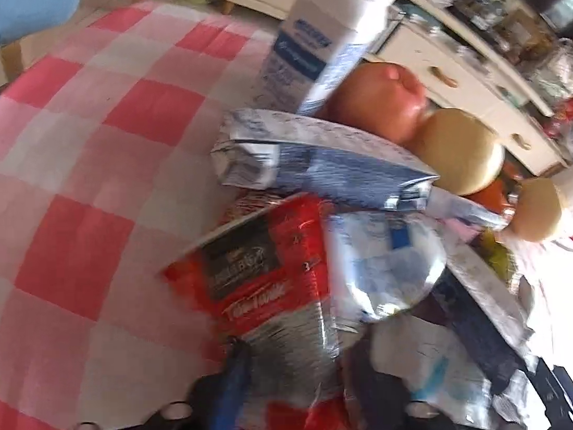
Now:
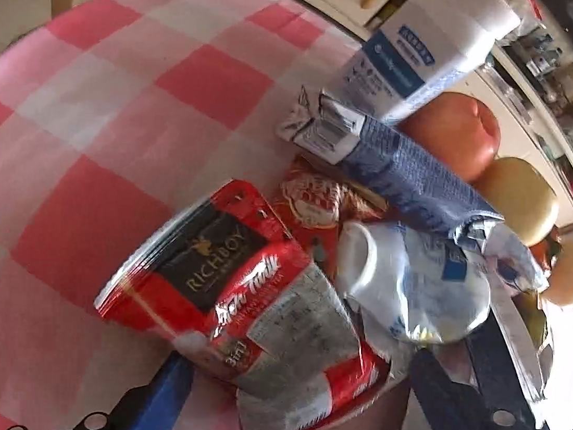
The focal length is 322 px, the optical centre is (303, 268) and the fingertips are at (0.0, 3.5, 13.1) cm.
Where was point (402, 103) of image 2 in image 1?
[315, 86]
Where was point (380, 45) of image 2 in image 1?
[284, 41]
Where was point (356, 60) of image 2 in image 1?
[269, 60]
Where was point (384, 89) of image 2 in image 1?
[295, 79]
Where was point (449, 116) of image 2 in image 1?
[367, 86]
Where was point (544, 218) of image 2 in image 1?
[487, 160]
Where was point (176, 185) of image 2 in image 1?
[137, 204]
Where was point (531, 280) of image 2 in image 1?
[482, 222]
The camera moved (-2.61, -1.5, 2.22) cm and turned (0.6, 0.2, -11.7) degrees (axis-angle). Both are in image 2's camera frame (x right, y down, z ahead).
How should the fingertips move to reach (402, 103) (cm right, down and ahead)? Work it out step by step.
In image 1: (315, 86)
Lens distortion: too large to triangulate
Depth by eye ≈ 16.0 cm
Right of the camera ≈ 5.6 cm
Down from the camera ≈ -9.5 cm
From the fingertips = (right, down, depth) - fingertips = (5.6, -9.5, 16.0) - (0.0, 3.5, 13.1) = (5.6, -13.0, 2.9) cm
Between the fingers? no
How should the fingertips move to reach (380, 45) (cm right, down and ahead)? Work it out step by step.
In image 1: (284, 41)
Lens distortion: too large to triangulate
Depth by eye ≈ 14.2 cm
Right of the camera ≈ 4.2 cm
Down from the camera ≈ -12.3 cm
From the fingertips = (right, down, depth) - fingertips = (4.2, -12.3, 14.2) - (0.0, 3.5, 13.1) = (4.2, -15.8, 1.1) cm
Between the fingers? no
